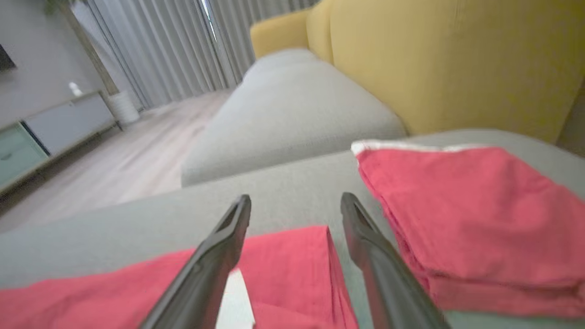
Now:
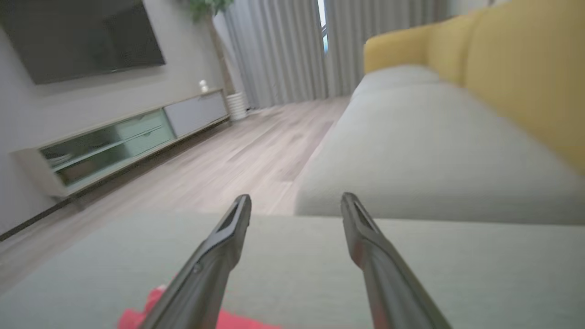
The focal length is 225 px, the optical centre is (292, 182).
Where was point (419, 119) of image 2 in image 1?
[289, 91]
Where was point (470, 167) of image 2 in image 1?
[318, 120]
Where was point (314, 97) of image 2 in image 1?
[214, 88]
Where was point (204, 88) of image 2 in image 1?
[77, 92]
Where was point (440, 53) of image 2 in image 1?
[314, 35]
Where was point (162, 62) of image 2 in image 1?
[13, 66]
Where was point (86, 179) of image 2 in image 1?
out of view
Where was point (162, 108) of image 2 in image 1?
[21, 121]
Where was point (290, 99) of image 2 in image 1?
[188, 93]
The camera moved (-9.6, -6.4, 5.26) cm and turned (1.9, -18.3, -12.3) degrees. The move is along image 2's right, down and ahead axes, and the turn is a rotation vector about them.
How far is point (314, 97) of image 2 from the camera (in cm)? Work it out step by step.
In image 1: (214, 88)
Lens distortion: small
Without the rotation = (214, 88) rotated by (-1.9, 18.3, 12.3) degrees = (308, 94)
Shift in x = 308 - 314 = -6 px, too small to triangulate
Depth by eye ≈ 353.5 cm
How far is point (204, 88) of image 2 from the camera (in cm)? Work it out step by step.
In image 1: (77, 92)
Lens distortion: too large to triangulate
Depth by eye ≈ 284.7 cm
